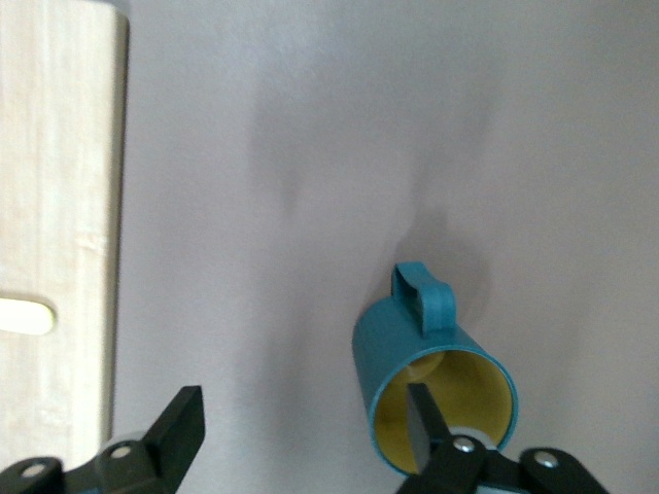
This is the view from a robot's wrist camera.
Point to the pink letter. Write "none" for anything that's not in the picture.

none

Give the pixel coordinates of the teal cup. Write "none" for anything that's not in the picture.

(412, 346)

